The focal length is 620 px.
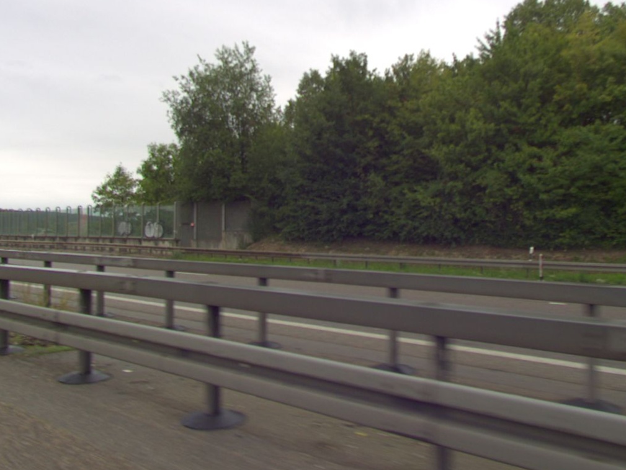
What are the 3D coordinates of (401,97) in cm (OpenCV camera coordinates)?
(540, -818, 3763)

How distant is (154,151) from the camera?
161 feet

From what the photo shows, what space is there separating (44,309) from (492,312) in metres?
8.49

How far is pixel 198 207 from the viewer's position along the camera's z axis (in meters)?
43.4

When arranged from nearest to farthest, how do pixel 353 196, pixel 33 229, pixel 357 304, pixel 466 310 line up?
pixel 466 310, pixel 357 304, pixel 353 196, pixel 33 229

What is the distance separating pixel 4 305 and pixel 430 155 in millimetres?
23051

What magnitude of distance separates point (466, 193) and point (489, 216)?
5.70 feet

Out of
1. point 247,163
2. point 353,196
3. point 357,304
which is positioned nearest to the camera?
point 357,304

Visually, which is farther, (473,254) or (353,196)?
(353,196)

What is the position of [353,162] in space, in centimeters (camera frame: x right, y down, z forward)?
(239, -406, 3563)

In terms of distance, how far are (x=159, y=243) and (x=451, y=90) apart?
2279 centimetres

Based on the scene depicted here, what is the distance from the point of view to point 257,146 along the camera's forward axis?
143ft

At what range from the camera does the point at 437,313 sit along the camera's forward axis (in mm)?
12030

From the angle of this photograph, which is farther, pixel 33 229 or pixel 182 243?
pixel 33 229

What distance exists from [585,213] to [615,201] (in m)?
1.44

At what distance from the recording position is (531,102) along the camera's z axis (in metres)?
30.2

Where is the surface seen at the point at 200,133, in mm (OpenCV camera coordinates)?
(-7591, -6722, 41932)

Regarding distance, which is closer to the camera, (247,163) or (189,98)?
(189,98)

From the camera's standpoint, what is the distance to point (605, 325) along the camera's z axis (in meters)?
10.6

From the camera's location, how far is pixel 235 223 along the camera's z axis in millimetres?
42799

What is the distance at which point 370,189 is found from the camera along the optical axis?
37603mm

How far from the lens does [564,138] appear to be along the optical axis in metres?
29.4

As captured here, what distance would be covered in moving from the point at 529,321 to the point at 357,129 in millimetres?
25446
